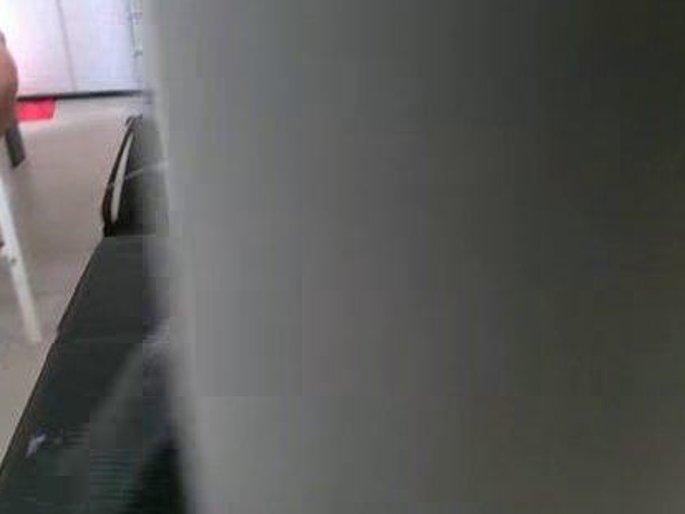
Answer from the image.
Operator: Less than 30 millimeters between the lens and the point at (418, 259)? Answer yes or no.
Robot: No.
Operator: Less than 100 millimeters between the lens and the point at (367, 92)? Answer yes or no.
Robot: Yes.
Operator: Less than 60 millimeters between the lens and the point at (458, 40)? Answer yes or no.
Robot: Yes.
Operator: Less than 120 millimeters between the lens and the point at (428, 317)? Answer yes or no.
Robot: Yes.
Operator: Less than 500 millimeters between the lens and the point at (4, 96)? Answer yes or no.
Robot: No.
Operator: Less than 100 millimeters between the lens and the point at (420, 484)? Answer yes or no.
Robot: Yes.
